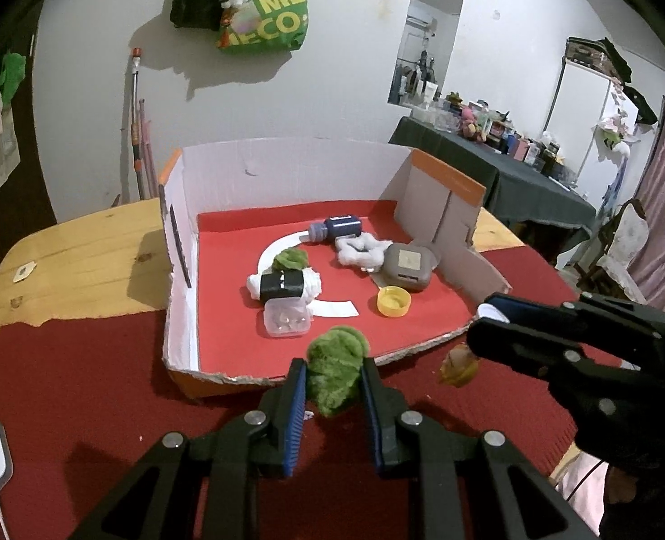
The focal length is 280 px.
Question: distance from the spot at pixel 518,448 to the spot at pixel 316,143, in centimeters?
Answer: 36.2 cm

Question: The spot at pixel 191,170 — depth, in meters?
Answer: 0.249 m

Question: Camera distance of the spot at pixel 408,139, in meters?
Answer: 1.180 m

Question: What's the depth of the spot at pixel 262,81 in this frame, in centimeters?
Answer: 93.9 cm

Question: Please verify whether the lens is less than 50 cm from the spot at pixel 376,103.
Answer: No

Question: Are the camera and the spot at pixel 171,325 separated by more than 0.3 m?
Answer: No

